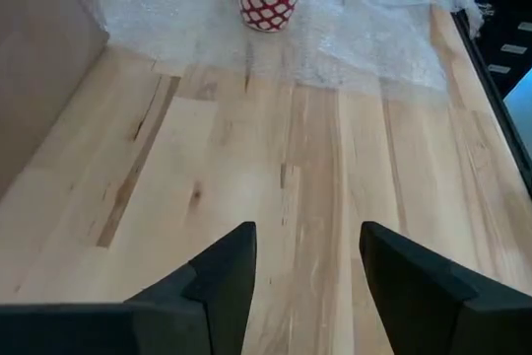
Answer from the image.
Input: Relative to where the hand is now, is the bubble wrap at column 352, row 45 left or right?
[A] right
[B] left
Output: [A] right
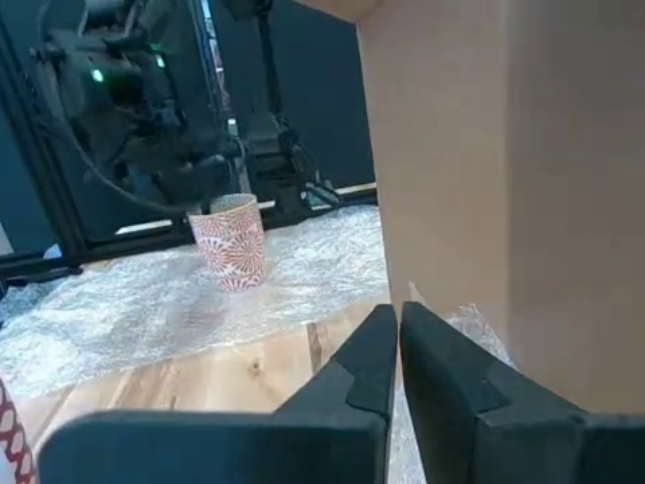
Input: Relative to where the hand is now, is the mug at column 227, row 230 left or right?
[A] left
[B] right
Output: [A] left
